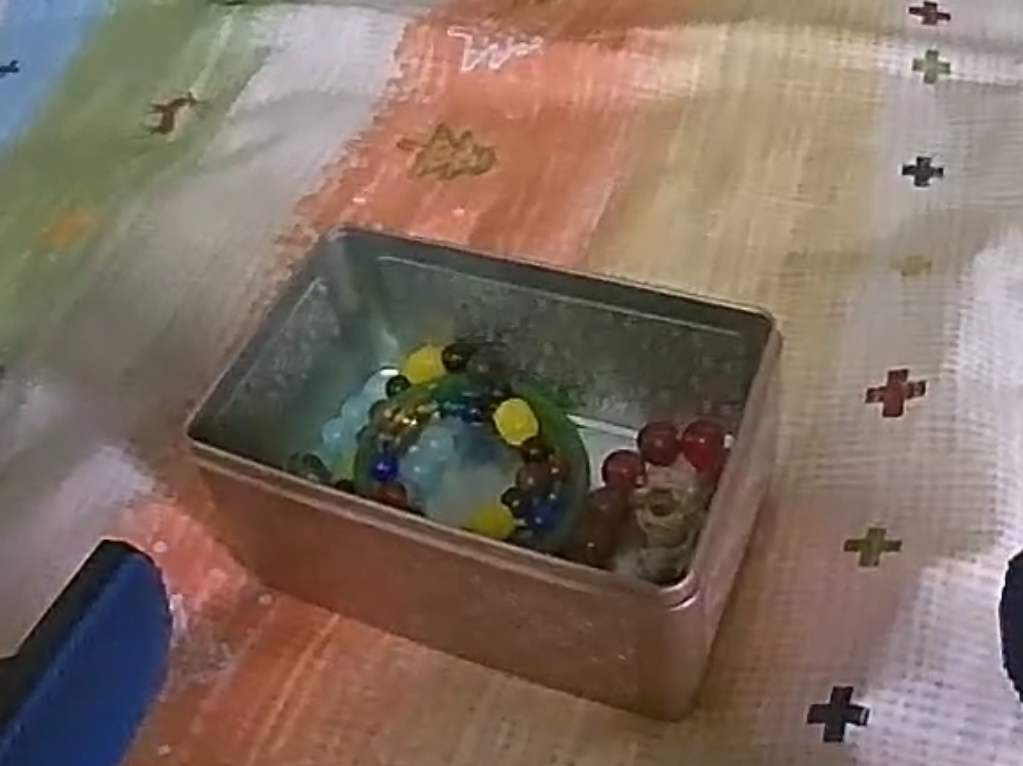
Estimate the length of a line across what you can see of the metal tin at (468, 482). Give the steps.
True span ≈ 10.9 cm
Edges: (419, 640), (537, 265)
Span in pixels = sqrt((537 - 419)^2 + (640 - 265)^2) = 393 px
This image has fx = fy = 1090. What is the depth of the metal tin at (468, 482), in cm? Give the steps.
Distance = focal length * true span / span in pixels = 1090 * 10.9 / 393 = 30.2 cm
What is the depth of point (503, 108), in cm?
46.0
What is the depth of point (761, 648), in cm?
27.9
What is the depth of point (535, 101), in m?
0.46
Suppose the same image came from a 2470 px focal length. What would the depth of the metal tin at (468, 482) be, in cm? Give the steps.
Distance = focal length * true span / span in pixels = 2470 * 10.9 / 393 = 68.5 cm
